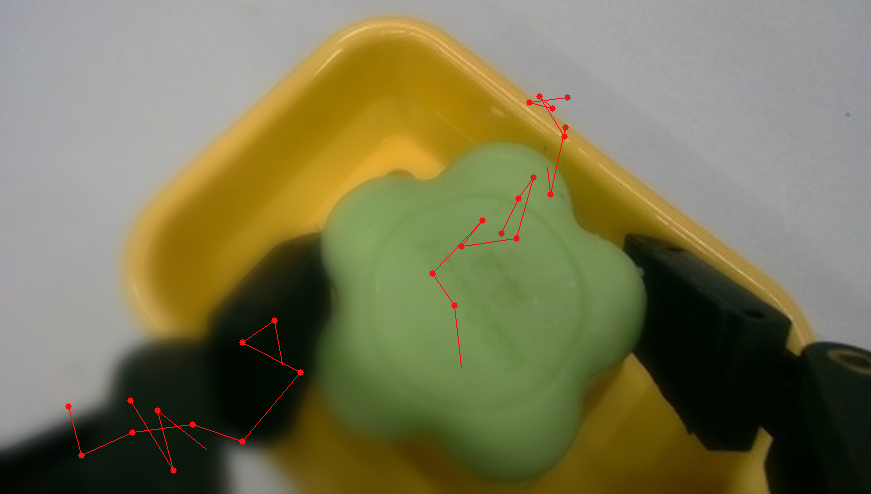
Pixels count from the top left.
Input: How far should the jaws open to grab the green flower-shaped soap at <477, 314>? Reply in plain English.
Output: A grasp on the green flower-shaped soap at <477, 314> requires a jaw opening of about 0.053 m.
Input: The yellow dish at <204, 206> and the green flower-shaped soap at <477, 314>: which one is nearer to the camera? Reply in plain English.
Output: In the depth comparison of the yellow dish at <204, 206> and the green flower-shaped soap at <477, 314>, the closer one is the green flower-shaped soap.
